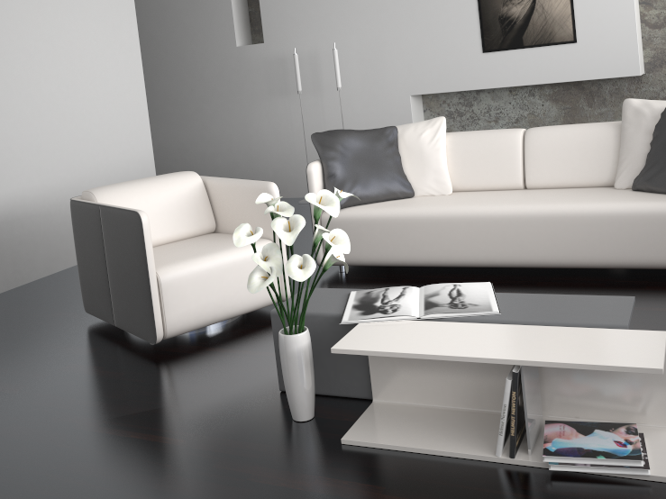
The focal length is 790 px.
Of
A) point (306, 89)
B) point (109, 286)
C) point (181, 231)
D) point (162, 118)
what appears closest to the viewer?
point (109, 286)

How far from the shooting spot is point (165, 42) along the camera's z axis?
7.75 meters

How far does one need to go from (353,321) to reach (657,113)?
239 cm

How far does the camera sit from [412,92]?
6.72 m

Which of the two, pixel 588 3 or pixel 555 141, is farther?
pixel 588 3

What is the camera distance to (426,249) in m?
4.36

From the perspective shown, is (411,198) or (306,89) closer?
(411,198)

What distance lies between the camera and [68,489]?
2.58 m

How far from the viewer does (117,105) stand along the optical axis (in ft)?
19.6

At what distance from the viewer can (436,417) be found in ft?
9.02

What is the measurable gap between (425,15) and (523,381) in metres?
4.71

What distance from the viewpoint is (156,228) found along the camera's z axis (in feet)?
13.7

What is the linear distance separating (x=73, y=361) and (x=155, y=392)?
2.16 feet

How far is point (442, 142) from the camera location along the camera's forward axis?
15.7ft

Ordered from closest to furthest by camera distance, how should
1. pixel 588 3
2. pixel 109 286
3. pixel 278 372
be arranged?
pixel 278 372 < pixel 109 286 < pixel 588 3

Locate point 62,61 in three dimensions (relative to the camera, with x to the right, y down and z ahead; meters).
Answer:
(-1.92, -1.32, 5.46)

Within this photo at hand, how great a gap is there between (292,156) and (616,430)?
5.28 meters

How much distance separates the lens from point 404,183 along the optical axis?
4.69 meters

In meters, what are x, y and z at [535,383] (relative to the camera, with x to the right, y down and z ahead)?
(0.62, 0.40, 2.55)

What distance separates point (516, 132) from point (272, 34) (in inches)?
129

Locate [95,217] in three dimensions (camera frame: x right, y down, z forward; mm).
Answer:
(-1165, -156, 3901)

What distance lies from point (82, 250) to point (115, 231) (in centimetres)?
49

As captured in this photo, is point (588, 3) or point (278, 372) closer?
point (278, 372)
